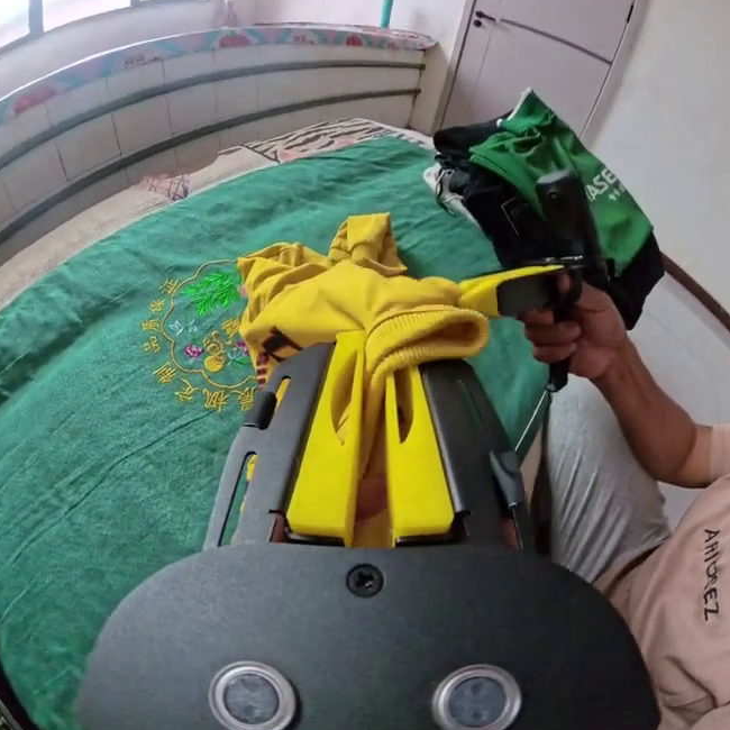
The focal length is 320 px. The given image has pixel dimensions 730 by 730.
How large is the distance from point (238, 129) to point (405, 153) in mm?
895

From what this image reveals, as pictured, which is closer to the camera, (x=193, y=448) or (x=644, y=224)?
(x=193, y=448)

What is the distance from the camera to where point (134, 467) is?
0.29 meters

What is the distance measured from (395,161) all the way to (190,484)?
0.88m

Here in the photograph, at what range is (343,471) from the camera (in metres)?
0.08

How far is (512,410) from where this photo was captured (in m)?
0.39

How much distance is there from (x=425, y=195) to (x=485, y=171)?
194mm

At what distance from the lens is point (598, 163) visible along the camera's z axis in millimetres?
500

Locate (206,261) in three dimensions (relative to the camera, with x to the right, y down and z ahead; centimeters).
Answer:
(-26.5, -16.8, 47.1)

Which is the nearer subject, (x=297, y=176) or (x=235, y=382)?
(x=235, y=382)

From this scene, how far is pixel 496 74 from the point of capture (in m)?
1.50

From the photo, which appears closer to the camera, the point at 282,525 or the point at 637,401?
the point at 282,525

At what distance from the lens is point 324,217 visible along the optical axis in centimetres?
57.3

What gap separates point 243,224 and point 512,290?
1.709 ft

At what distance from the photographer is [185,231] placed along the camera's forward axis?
19.33 inches

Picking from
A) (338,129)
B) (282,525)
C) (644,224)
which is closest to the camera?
(282,525)

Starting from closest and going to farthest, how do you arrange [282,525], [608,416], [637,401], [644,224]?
[282,525] → [637,401] → [608,416] → [644,224]

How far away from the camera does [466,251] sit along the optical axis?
583mm

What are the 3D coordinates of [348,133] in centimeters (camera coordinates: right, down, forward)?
(-6.0, -76.0, 87.2)

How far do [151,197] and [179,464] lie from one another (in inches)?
24.62

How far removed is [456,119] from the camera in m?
1.90

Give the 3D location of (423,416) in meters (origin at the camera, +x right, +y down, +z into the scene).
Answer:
(0.017, 0.015, 0.089)

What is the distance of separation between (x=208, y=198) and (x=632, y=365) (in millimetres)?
748
